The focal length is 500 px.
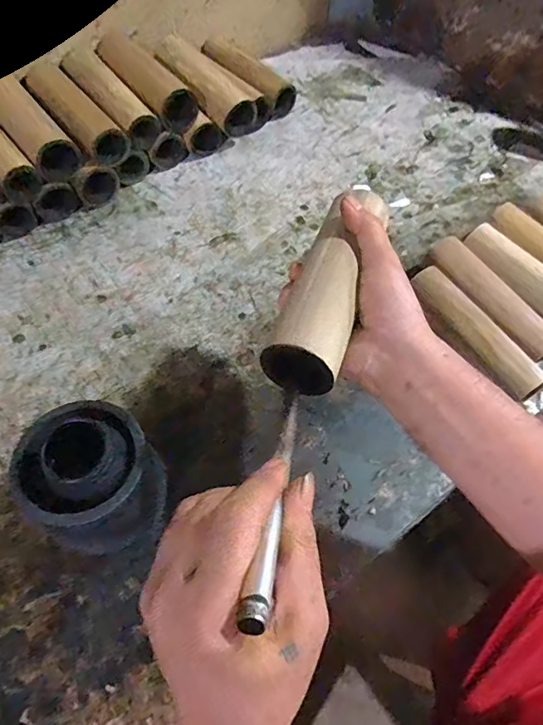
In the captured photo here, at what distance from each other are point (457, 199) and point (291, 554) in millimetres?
633

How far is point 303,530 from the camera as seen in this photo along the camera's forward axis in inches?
9.27

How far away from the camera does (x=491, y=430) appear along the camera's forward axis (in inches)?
12.75

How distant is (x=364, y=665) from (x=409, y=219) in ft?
2.46

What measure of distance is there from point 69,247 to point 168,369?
0.23 m

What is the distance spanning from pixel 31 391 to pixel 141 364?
0.12 metres

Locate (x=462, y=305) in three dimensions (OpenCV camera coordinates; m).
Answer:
(0.209, -0.063, 0.544)

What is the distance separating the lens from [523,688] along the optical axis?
0.45m

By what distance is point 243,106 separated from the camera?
683 millimetres

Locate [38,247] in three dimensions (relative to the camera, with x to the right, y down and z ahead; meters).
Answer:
(-0.297, -0.147, 0.631)

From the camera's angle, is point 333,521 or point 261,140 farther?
point 261,140

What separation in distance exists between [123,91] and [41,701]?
0.67 meters

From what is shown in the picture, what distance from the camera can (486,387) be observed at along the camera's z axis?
32.9 centimetres

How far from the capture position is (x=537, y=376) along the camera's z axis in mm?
500

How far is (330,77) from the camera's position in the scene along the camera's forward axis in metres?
0.84

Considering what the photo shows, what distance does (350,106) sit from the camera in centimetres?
80.1

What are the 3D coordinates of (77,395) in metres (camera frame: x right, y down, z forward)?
(-0.206, 0.035, 0.525)

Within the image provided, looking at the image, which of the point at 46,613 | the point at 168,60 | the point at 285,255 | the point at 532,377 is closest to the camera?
the point at 46,613

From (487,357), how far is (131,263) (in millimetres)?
434

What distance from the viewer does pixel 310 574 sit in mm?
228

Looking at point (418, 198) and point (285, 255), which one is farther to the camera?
point (418, 198)

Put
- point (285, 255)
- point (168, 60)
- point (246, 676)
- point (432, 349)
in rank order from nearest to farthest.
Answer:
point (246, 676)
point (432, 349)
point (285, 255)
point (168, 60)

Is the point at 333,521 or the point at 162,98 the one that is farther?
the point at 162,98
